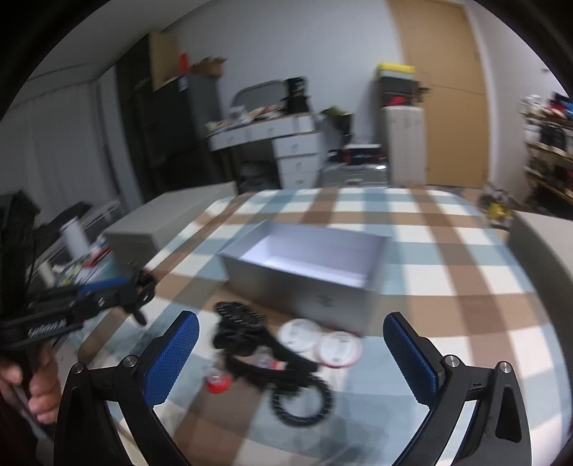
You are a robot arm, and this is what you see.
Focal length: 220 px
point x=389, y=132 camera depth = 128.9 cm
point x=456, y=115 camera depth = 135.5 cm
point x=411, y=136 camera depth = 125.1 cm
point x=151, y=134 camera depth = 182.1 cm
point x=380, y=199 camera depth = 50.3 cm
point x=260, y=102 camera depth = 178.2 cm
